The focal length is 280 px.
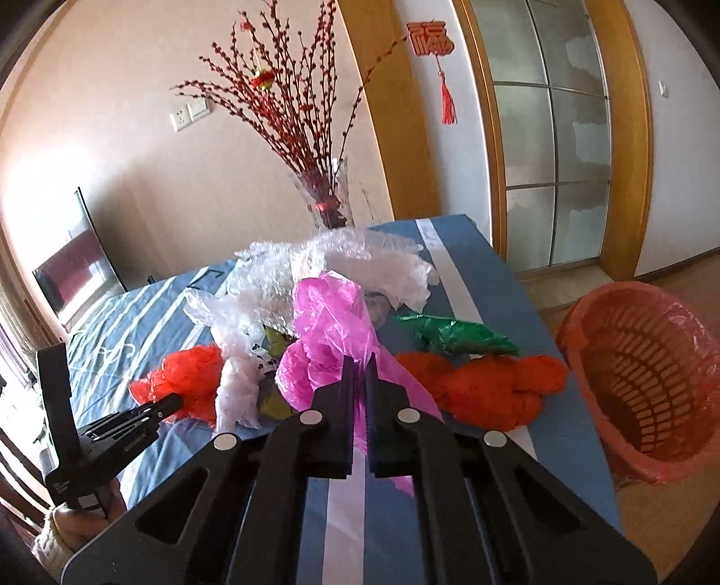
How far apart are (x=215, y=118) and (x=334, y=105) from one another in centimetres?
41.4

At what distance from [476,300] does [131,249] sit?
146.8 centimetres

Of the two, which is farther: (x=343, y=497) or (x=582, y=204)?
(x=582, y=204)

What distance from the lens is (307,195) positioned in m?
0.581

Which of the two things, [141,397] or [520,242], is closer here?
[141,397]

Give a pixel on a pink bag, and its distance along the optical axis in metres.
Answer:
[329, 333], 0.136 metres

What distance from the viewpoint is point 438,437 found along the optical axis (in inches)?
2.69

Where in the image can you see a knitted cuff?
(50, 540)

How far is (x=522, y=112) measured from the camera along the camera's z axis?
898 mm

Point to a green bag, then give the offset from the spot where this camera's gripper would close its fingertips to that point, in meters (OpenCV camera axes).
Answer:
(455,335), offset (0.072, -0.004, 0.073)

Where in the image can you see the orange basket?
(639,387)

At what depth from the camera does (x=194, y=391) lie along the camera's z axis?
0.224m

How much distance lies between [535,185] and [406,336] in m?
1.288

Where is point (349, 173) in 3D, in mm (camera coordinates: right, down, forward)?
(-31, -391, 853)

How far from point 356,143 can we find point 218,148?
0.485 metres

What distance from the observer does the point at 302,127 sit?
1.544ft

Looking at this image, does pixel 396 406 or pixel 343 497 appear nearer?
pixel 396 406

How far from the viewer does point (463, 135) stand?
29.89 inches

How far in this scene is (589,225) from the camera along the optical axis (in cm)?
118.2

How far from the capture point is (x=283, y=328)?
0.884 feet

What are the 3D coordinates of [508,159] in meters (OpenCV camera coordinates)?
(0.690, -0.614, 1.043)
